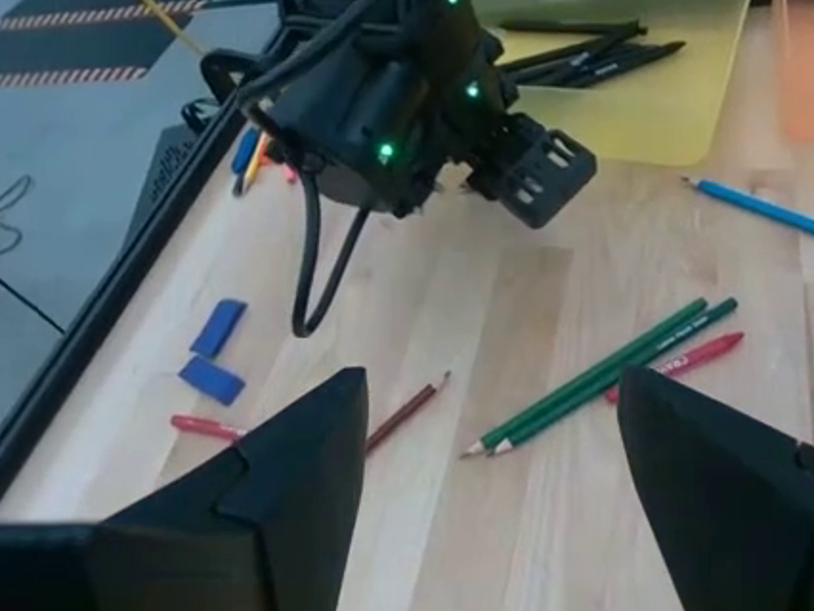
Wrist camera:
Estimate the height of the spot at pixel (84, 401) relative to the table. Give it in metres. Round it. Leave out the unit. 0.00
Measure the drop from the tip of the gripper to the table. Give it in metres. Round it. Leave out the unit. 0.23
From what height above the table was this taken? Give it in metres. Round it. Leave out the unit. 0.33
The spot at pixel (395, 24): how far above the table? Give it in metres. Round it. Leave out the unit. 0.20
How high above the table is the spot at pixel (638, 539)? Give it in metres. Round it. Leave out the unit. 0.00
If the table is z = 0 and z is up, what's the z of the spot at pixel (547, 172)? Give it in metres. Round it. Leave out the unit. 0.08
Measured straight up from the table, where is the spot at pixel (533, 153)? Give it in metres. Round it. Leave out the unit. 0.08
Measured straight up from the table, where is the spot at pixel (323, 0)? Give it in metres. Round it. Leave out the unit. 0.21
